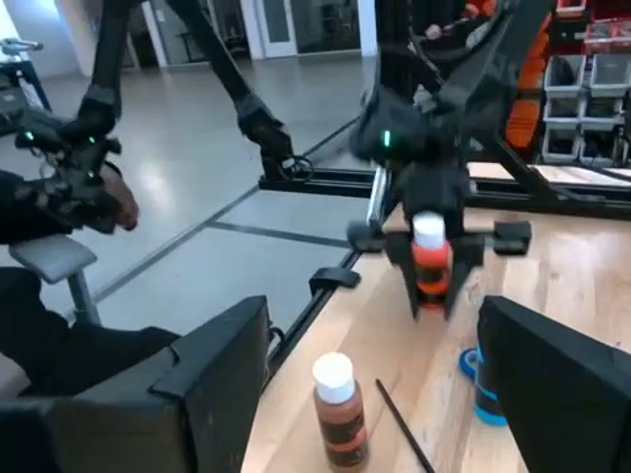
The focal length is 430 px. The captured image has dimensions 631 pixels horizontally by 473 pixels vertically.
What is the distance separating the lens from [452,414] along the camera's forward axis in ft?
1.13

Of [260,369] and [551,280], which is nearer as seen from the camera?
[260,369]

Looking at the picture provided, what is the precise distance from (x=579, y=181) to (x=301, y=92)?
476.5 cm

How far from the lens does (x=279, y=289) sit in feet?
6.68

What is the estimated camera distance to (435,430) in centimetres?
33.7

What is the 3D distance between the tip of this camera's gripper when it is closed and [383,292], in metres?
0.40

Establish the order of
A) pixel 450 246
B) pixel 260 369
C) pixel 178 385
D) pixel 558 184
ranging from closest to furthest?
pixel 178 385
pixel 260 369
pixel 450 246
pixel 558 184

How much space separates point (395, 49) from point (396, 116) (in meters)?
0.22

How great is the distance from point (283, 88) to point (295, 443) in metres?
5.30

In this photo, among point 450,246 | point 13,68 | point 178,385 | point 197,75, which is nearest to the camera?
point 178,385

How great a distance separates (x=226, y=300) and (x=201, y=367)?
2.01 meters

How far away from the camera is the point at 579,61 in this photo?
201.3cm

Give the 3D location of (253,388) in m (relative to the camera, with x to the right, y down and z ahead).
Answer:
(-0.013, 0.033, 0.091)

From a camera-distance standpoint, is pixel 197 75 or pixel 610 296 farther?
pixel 197 75

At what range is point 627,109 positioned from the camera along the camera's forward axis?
20.17 inches

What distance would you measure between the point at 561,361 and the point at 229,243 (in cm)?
251.2

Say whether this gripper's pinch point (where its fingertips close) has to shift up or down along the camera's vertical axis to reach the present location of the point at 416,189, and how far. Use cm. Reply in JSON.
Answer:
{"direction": "up", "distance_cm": 6.3}

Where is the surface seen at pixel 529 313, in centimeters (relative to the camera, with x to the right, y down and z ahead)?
(4.6, 1.7, 9.0)

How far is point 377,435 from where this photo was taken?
1.115 feet

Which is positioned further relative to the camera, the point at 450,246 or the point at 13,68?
the point at 13,68

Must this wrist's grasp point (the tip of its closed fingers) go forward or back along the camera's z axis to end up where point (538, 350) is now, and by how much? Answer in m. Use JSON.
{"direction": "back", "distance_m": 0.032}

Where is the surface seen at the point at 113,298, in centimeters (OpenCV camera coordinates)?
(-102.5, 31.8, 218.6)

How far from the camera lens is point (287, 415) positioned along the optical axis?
1.217 ft

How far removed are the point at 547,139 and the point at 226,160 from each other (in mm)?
2627

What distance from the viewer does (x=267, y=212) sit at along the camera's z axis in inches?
111.59

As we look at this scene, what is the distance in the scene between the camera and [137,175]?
3.83 metres

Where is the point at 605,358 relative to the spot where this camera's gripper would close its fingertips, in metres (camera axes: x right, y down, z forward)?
(0.034, 0.001, -0.040)
